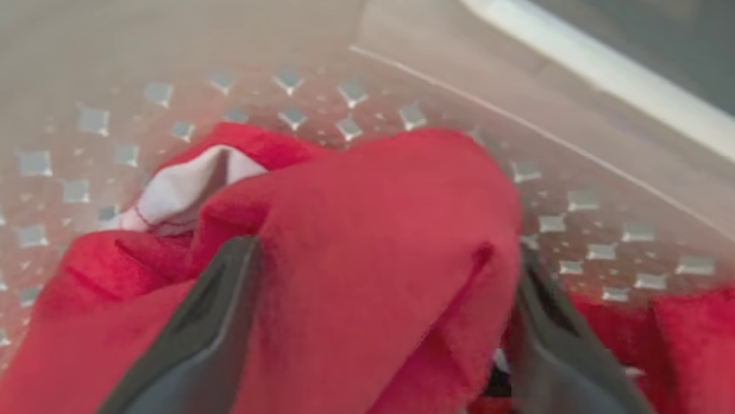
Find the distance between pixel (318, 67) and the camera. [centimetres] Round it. 10 cm
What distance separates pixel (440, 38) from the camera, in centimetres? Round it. 9 cm
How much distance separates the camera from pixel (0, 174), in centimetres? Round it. 9 cm
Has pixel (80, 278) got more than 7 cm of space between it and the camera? Yes
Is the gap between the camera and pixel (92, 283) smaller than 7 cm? No
